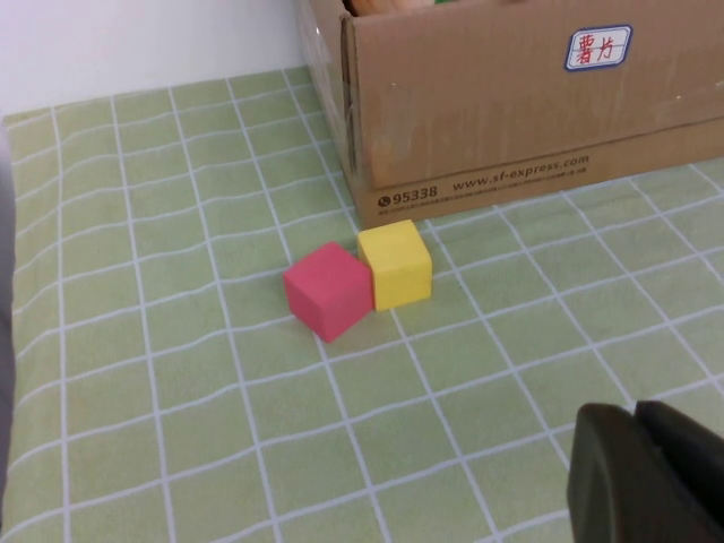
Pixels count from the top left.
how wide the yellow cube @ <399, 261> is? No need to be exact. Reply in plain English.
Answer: The estimated width of the yellow cube @ <399, 261> is 0.03 m.
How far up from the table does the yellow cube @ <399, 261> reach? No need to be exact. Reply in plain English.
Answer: In this pose, the height of the yellow cube @ <399, 261> is 0.04 m.
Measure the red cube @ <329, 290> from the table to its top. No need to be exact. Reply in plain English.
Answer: In this pose, the height of the red cube @ <329, 290> is 0.04 m.
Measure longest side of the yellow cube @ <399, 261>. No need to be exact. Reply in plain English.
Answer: The length of the yellow cube @ <399, 261> is about 0.05 m.
